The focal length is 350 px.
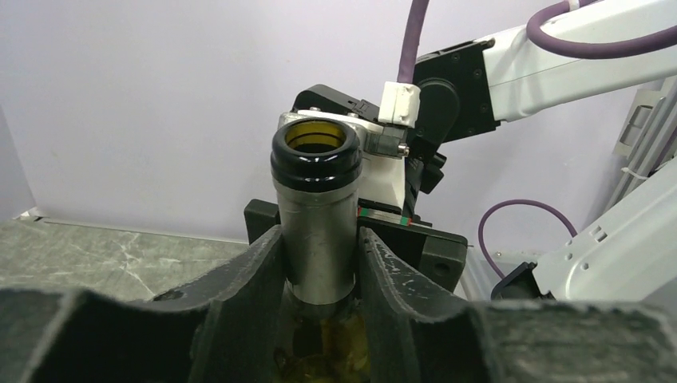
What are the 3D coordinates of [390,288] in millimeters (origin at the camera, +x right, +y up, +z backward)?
(13, -22, -82)

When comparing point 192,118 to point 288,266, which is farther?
point 192,118

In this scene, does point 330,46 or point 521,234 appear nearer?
point 330,46

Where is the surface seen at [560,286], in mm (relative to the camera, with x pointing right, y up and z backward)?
(188, -78, -287)

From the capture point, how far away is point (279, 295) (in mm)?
122

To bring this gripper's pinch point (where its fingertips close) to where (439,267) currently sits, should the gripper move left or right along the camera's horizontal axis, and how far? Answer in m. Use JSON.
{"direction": "right", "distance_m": 0.057}

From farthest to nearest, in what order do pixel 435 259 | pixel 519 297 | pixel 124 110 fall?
pixel 124 110
pixel 519 297
pixel 435 259

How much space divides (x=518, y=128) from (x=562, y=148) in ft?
0.272

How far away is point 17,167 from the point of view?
22.88 inches

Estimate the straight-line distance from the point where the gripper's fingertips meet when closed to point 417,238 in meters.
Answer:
0.056

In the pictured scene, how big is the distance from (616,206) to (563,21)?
0.168 m

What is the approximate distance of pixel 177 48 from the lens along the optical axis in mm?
493

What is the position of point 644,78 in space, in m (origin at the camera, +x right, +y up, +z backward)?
(0.188, 0.070, -0.208)

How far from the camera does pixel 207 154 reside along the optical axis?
0.564m

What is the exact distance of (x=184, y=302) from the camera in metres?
0.067

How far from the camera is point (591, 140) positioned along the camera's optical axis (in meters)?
0.536

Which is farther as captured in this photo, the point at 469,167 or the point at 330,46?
the point at 469,167

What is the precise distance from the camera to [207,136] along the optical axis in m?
0.551

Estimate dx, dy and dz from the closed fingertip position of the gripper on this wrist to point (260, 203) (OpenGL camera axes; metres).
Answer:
(-0.039, 0.012, -0.052)

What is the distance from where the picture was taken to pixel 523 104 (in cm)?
22.2

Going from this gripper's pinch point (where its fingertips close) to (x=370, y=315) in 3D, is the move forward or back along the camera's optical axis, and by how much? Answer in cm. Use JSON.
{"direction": "back", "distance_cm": 5.5}

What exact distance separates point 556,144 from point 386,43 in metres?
0.313

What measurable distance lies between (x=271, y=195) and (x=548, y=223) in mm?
491

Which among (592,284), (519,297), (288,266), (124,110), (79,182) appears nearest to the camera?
(288,266)

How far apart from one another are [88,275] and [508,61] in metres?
0.557

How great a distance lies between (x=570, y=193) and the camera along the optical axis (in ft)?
1.902

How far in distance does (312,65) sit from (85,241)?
1.465 feet
